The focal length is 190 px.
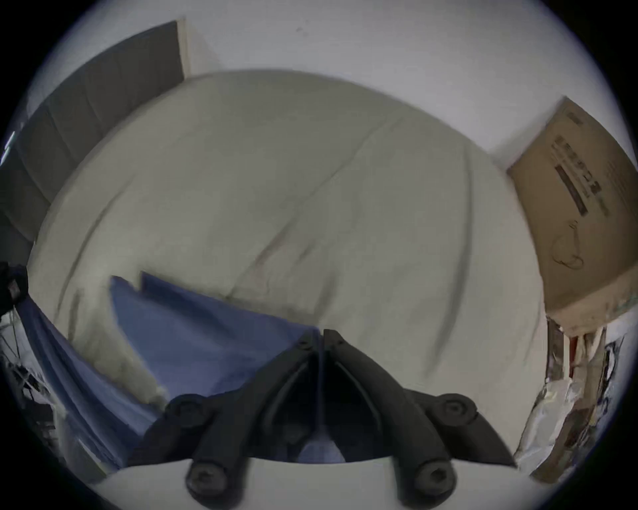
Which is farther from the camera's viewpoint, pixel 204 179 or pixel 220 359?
pixel 204 179

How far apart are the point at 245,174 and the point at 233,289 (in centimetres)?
13.1

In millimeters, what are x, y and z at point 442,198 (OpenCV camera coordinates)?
(172, -79, 218)

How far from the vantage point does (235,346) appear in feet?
0.427

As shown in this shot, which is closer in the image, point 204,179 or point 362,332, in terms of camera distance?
point 362,332

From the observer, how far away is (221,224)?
0.169 m

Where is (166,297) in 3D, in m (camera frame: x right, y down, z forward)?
(-0.139, 0.038, 0.134)

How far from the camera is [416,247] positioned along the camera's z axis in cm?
18.1

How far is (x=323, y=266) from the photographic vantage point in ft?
0.536

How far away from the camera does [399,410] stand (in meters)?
0.043

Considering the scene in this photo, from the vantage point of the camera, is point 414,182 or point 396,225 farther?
point 414,182

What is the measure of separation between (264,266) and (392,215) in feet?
0.467

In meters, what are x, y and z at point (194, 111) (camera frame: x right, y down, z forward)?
(-0.265, -0.307, 0.266)

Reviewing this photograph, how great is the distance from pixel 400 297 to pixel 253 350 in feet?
0.441

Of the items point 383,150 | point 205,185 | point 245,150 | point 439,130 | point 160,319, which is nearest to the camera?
point 160,319

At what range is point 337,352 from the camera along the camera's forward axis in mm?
81

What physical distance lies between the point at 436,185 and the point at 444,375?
24.4 cm

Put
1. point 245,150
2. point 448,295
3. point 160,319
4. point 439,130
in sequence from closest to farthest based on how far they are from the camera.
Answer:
point 160,319 → point 448,295 → point 245,150 → point 439,130

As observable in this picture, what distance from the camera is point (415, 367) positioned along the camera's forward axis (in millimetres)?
136

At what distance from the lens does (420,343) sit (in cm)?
14.5

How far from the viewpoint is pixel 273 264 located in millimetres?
159

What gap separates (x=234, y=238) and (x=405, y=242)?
169mm

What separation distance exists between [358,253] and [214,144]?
0.816ft
